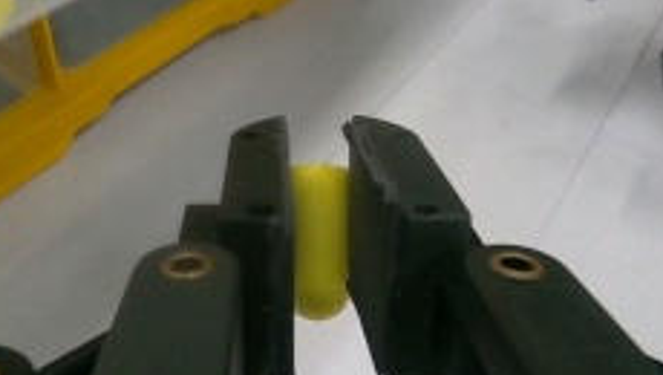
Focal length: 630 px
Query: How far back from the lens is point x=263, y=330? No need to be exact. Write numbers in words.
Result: eighty-seven millimetres
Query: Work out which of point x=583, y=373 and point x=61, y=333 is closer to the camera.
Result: point x=583, y=373
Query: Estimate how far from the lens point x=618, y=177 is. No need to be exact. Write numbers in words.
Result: three hundred millimetres
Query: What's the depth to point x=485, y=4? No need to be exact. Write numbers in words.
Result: three hundred ninety-three millimetres
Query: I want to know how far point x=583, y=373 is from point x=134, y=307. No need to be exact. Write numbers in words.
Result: forty-eight millimetres
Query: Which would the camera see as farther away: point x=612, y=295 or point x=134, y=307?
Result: point x=612, y=295
